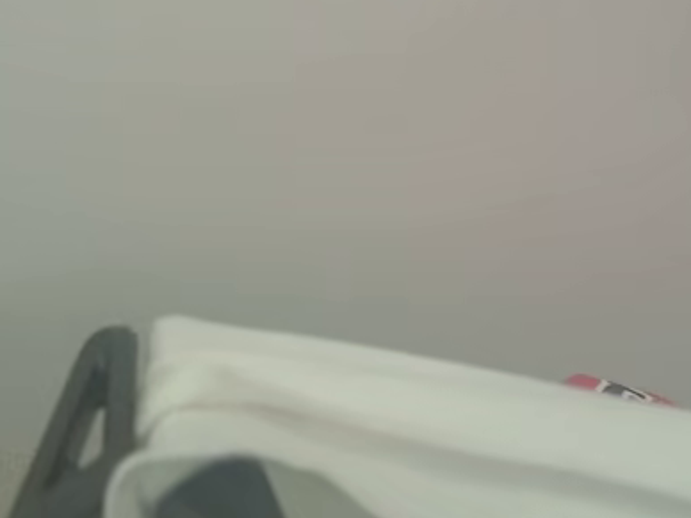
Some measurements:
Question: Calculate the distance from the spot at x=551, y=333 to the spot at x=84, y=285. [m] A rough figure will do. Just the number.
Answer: 0.21

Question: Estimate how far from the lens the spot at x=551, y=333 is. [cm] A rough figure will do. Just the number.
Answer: 42

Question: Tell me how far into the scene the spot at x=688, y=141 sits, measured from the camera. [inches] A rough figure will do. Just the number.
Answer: 15

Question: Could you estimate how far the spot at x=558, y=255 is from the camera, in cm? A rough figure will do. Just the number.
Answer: 40

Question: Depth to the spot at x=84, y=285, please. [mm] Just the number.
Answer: 381

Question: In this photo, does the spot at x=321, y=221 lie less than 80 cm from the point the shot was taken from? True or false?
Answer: true

